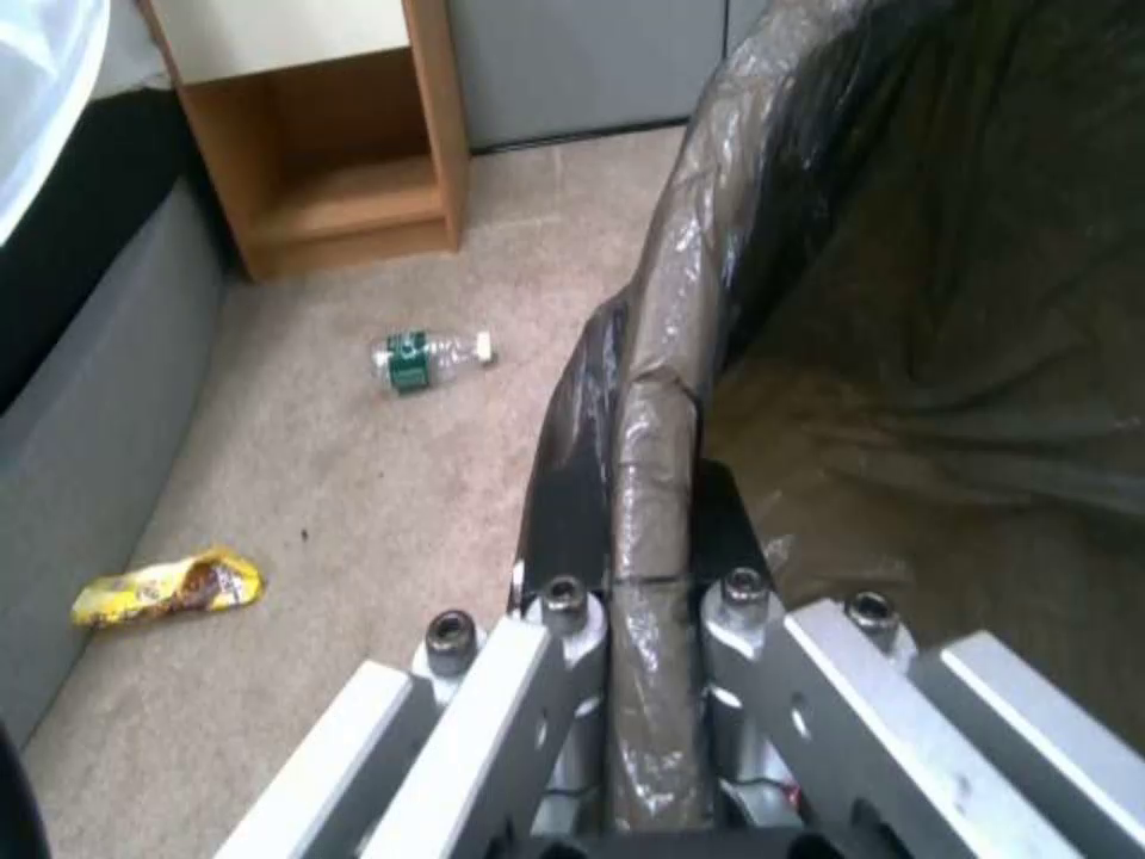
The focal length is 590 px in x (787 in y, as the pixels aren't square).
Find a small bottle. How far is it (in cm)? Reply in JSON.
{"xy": [412, 359], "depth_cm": 83.3}
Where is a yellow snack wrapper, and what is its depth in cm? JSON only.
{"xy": [216, 580], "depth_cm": 67.2}
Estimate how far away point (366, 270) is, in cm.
107.7
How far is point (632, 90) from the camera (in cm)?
125.5
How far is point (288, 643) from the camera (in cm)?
64.5
